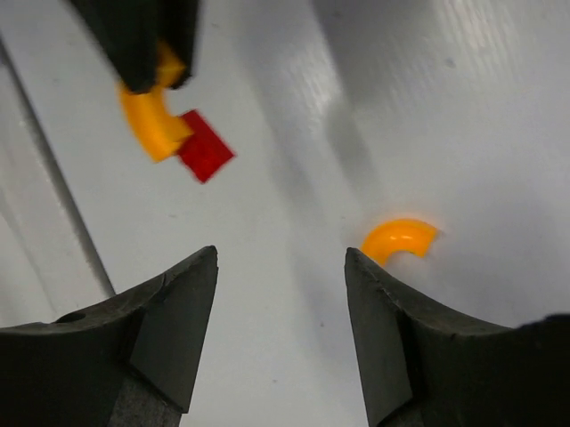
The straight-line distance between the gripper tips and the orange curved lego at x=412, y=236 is 80 mm.
